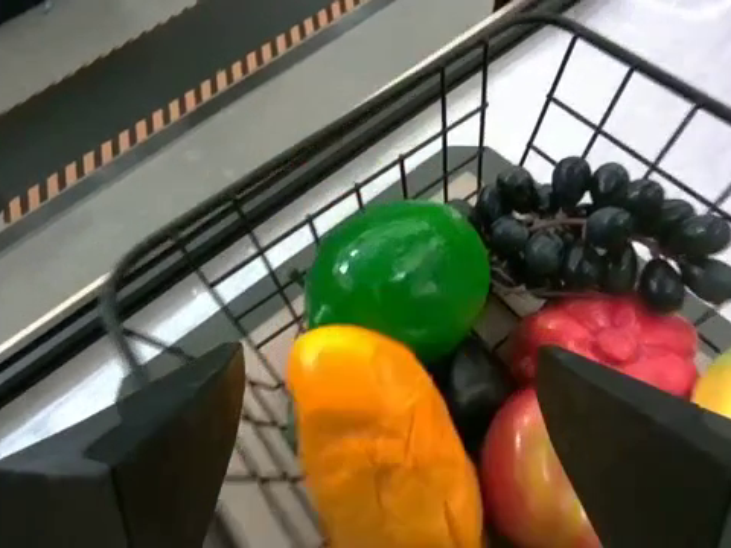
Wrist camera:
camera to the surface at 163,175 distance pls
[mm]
Maybe 1406 mm.

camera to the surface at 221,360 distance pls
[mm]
Maybe 93 mm.

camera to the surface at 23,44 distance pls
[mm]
Maybe 1769 mm.

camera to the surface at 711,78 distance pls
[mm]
Maybe 358 mm.

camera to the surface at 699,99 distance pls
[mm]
Maybe 184 mm.

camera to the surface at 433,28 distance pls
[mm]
Maybe 1648 mm.

